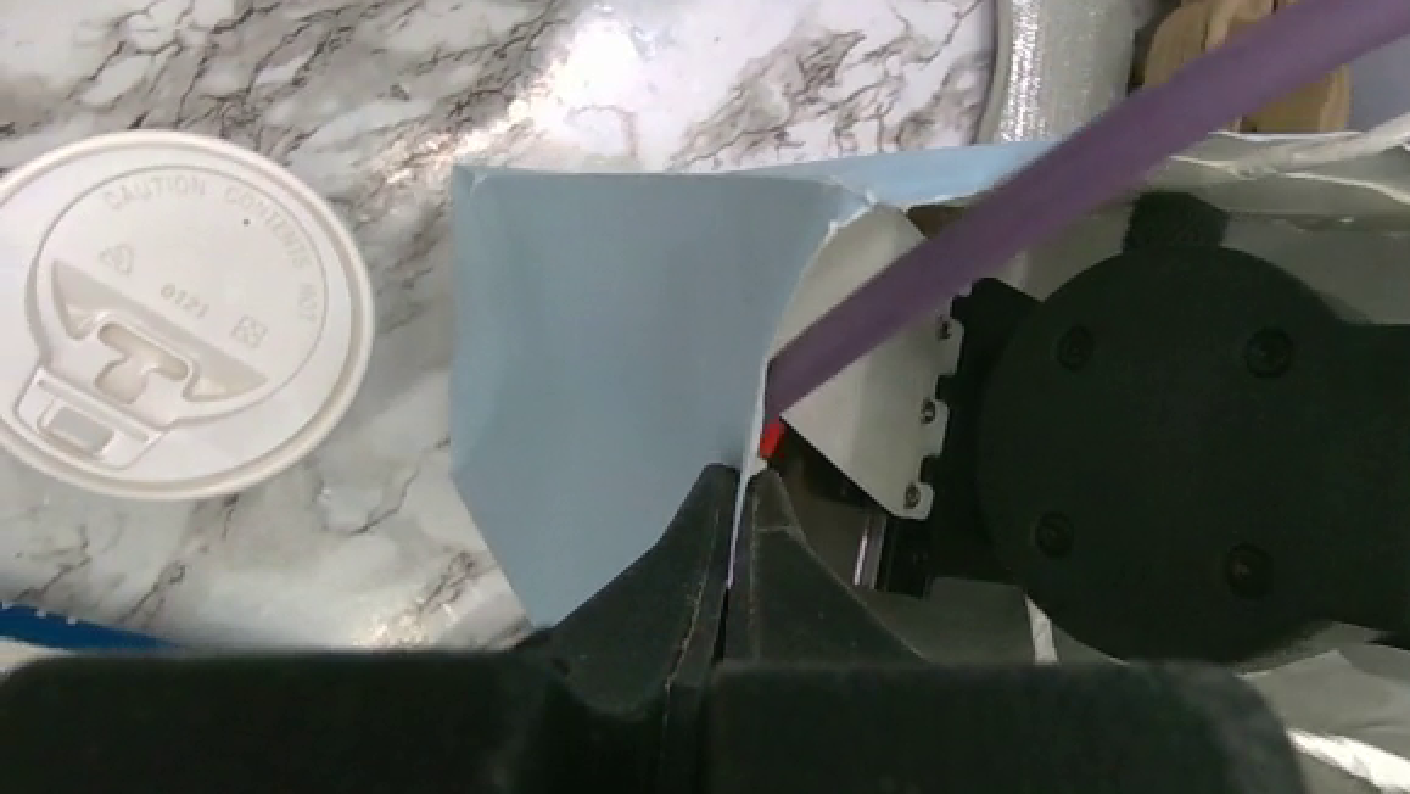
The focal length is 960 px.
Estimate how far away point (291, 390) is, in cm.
23.1
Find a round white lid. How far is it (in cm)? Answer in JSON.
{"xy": [186, 295], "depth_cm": 22.2}
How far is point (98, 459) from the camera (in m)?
0.211
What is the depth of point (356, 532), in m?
0.347
